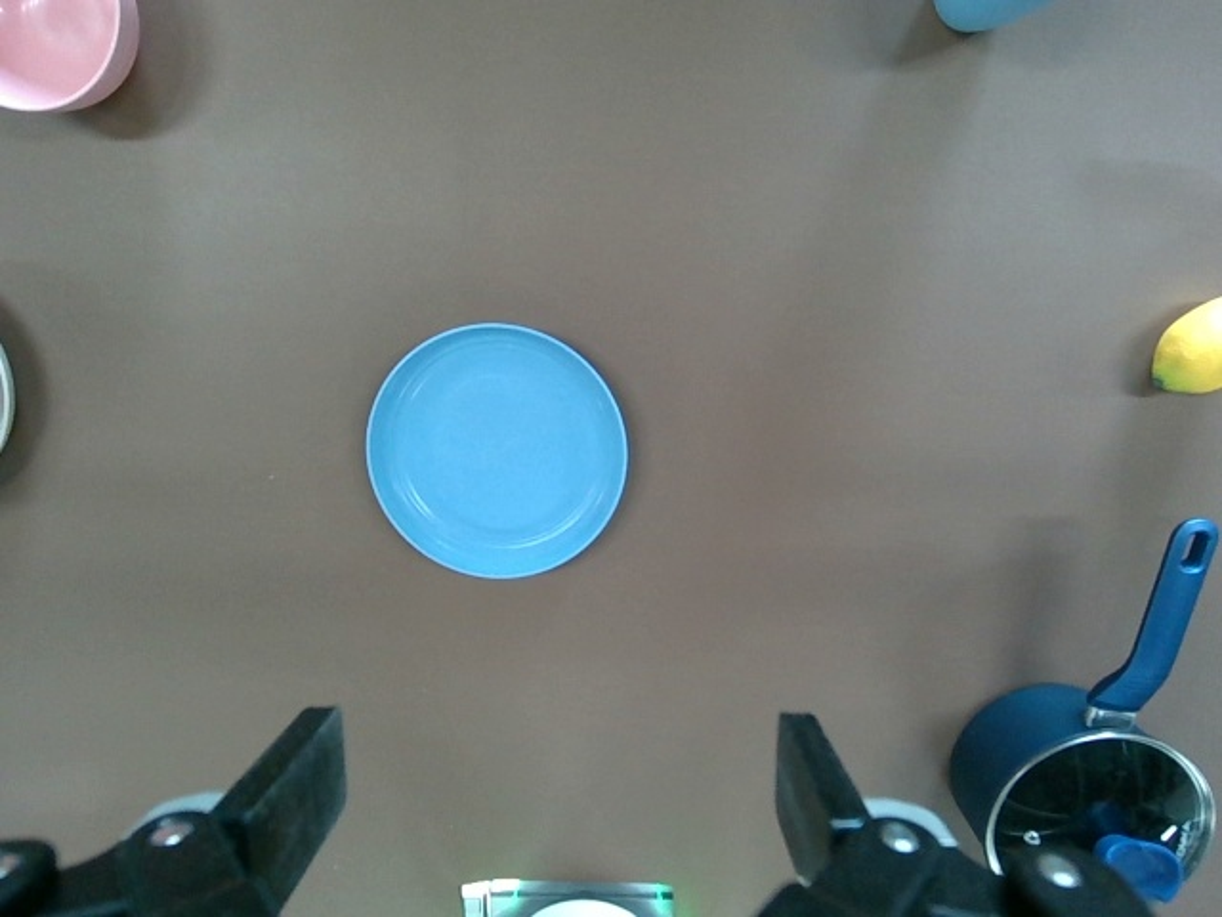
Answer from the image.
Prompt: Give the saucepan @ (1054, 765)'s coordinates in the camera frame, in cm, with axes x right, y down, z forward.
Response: [34.0, 23.5, 56.6]

